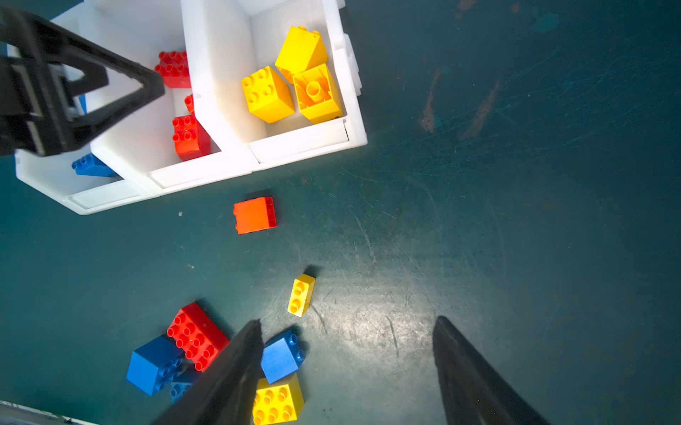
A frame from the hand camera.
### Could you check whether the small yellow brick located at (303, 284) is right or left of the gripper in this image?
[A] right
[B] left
B

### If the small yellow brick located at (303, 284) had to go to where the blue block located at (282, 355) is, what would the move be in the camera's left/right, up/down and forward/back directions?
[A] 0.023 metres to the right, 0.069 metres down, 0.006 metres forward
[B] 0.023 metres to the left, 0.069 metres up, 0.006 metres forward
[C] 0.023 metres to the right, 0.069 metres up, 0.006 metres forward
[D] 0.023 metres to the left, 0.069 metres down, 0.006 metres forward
D

